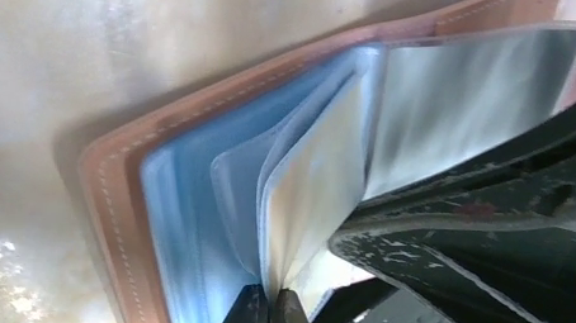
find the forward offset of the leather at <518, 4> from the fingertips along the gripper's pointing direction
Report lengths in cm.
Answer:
8.4
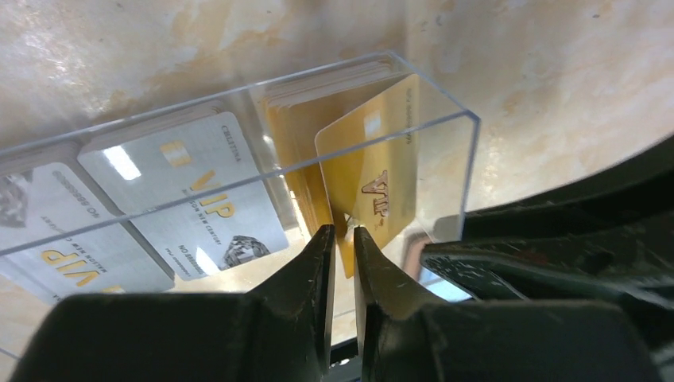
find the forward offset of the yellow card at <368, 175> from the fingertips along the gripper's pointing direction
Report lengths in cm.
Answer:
1.4
